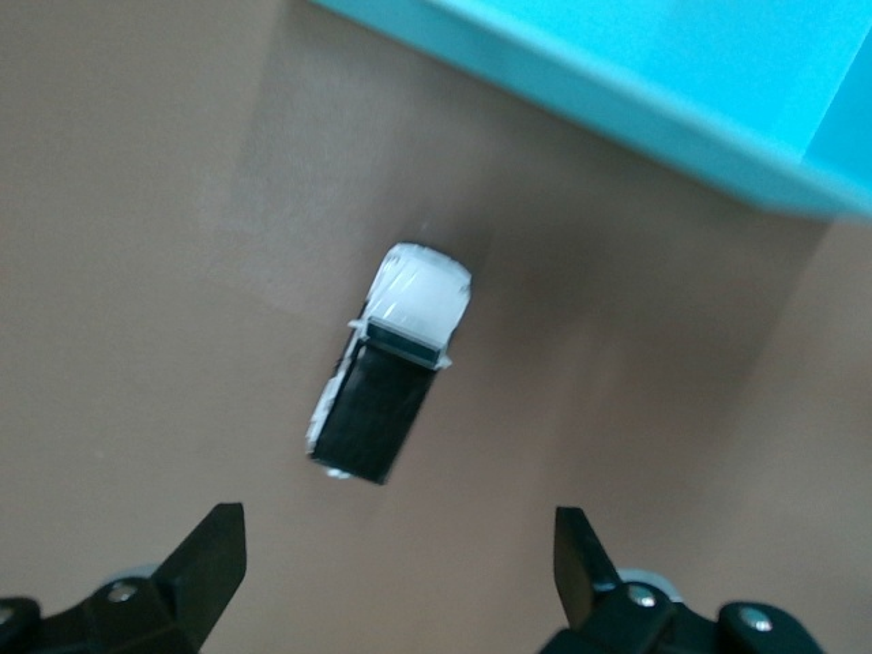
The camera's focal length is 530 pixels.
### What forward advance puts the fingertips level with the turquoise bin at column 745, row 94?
That'd be 0.15m.

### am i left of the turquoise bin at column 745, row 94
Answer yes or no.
Yes.

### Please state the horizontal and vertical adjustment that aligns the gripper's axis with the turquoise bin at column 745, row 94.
The gripper should go 0.18m right and 0.17m up.

